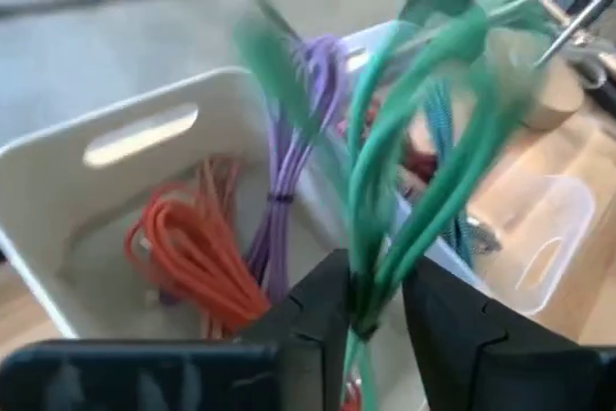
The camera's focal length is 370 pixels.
- how far forward must the claw go to be level with the white bin near <46, 195>
(in inches) Answer in JSON.
- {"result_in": 2.3}
- Would the gripper have to move left or right to meet the white bin near <46, 195>? Answer in JSON.
- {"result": "left"}
- In the gripper's frame, what's the up/down move from the current aim to the white bin near <46, 195>? (in inches) Answer in JSON. Count down as positive.
- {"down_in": -0.2}
